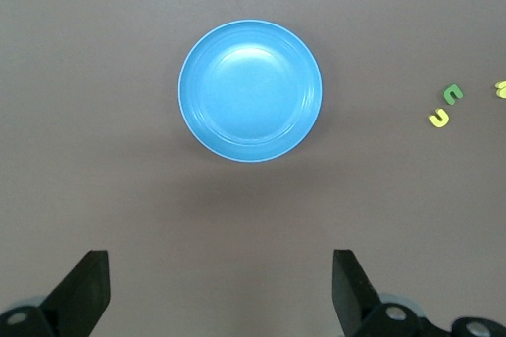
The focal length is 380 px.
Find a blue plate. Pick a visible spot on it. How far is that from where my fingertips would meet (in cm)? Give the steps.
Where the fingertips would meet: at (222, 258), depth ≈ 16.4 cm
Blue plate: at (250, 80), depth ≈ 53.8 cm
Ahead = object depth - fingertip depth = 53.8 - 16.4 = 37.4 cm
Right of the fingertips ≈ 1.6 cm
Down from the fingertips ≈ -11.1 cm
Total distance = sqrt(ahead^2 + right^2 + down^2) = sqrt(37.4^2 + 1.6^2 + (-11.1)^2) = 39.0 cm
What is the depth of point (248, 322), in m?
0.61
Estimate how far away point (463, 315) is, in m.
0.62
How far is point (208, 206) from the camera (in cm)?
57.8
